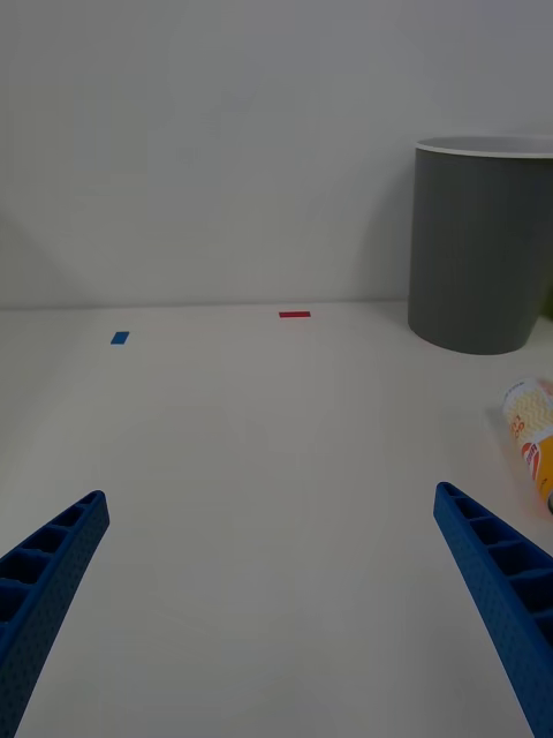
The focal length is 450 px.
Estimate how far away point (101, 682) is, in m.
0.250
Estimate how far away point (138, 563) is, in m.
0.313
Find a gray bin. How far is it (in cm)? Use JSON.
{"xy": [477, 255], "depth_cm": 49.0}
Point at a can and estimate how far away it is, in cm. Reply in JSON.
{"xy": [533, 441], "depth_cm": 36.7}
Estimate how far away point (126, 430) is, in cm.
43.7
